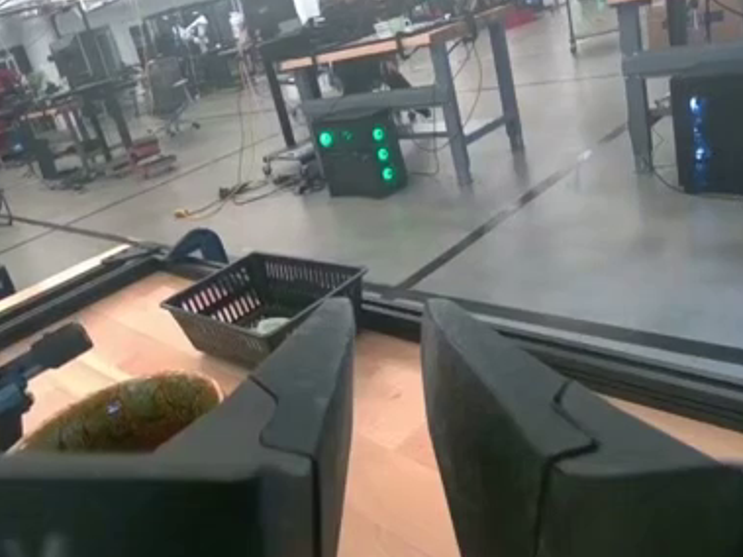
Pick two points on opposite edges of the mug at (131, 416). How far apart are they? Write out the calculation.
Physical span ≈ 9.1 cm
Endpoints: (22, 448), (218, 392)
Span in the image = √((218 - 22)² + (448 - 392)²) = 204 px
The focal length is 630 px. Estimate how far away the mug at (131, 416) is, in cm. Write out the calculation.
Depth = focal length · physical span / span in the image = 630 · 9.1 / 204 = 28.1 cm
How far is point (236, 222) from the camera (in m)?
4.283
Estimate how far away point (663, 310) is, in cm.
197.2
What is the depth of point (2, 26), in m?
4.571
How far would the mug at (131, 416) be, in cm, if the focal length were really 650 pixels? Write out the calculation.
Depth = focal length · physical span / span in the image = 650 · 9.1 / 204 = 29.0 cm
